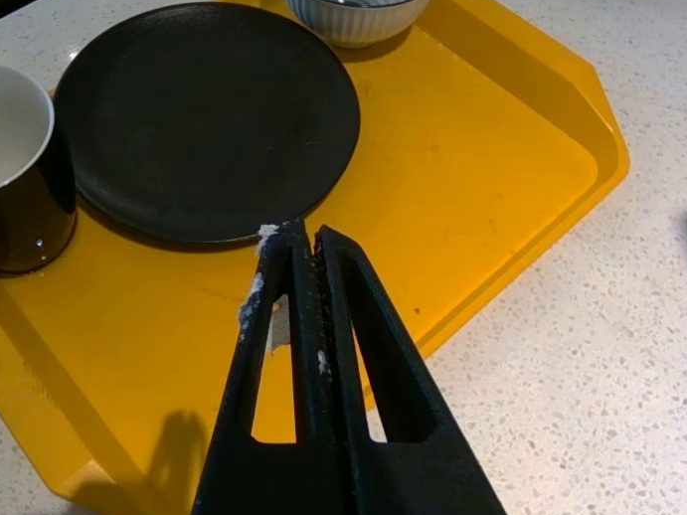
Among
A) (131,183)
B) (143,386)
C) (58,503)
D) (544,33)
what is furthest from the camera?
(544,33)

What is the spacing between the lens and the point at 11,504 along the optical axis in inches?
12.04

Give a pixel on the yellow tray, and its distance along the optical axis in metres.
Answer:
(509, 165), 0.457 metres

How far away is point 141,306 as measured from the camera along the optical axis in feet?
1.20

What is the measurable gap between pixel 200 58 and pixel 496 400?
0.984 feet

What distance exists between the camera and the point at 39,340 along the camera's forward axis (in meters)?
0.34

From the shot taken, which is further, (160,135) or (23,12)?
(23,12)

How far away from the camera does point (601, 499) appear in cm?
35.2

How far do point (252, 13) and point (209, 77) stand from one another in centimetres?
6.2

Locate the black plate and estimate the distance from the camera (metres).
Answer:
[207,120], 0.430 metres

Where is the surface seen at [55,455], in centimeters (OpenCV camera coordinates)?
(-13.9, 9.6, 29.2)

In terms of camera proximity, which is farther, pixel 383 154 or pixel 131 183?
pixel 383 154

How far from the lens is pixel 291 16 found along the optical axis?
49.9 cm

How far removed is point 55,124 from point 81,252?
10.2 centimetres

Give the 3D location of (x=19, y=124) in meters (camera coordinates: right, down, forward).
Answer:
(-0.179, -0.074, 0.336)

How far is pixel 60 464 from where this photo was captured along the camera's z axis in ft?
0.95

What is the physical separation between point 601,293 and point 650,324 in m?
0.03

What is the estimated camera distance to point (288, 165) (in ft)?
1.38

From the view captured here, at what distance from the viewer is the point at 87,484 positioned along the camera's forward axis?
0.29 metres
